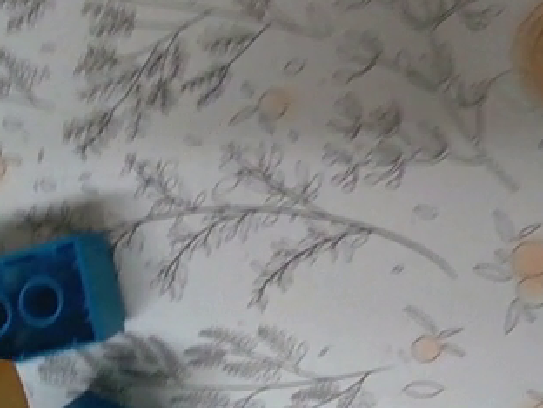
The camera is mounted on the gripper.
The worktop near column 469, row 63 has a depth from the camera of 20.7cm.
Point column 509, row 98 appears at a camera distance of 20.5cm.
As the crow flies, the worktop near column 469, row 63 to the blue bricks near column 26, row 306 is 15.2cm.
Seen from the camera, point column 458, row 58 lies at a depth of 20.7cm.
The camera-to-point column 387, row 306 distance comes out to 21.3cm.
